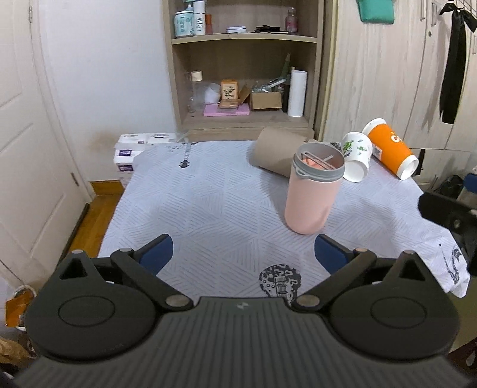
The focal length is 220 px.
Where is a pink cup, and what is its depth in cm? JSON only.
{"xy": [313, 186], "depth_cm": 23.1}
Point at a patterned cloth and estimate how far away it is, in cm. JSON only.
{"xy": [221, 208], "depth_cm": 33.4}
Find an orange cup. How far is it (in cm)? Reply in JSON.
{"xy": [391, 151], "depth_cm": 38.7}
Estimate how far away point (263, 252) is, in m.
0.275
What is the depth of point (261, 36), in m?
0.575
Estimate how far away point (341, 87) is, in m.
0.615
